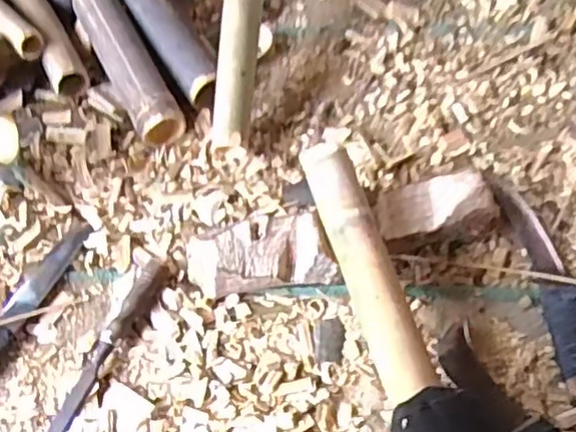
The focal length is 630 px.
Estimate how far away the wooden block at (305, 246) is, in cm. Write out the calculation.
Edges: (187, 272), (495, 205)
True size ≈ 35.5 cm
Apparent size = sqrt((495 - 187)^2 + (272 - 205)^2) = 315 px
Distance from the camera = focal length * true size / apparent size = 630 * 35.5 / 315 = 71.0 cm
